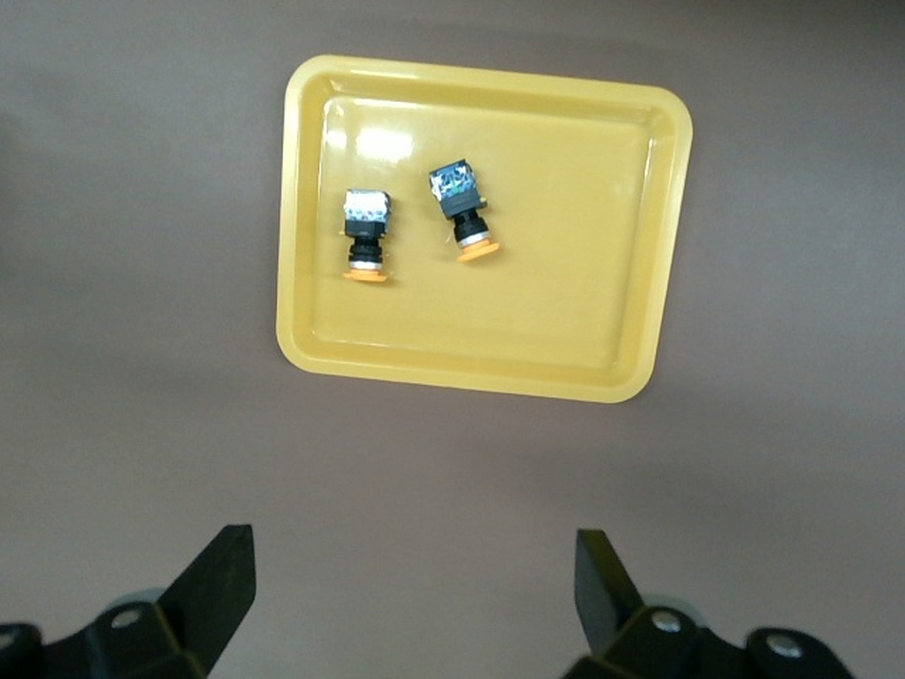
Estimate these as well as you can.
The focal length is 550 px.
**Is the yellow tray more than 600mm wide, edge to edge? (Y/N)**
N

**What is the distance between the camera and the yellow tray? No need to be exact. Use a full sentence.**
Relative to the camera, the yellow tray sits at a depth of 476mm.

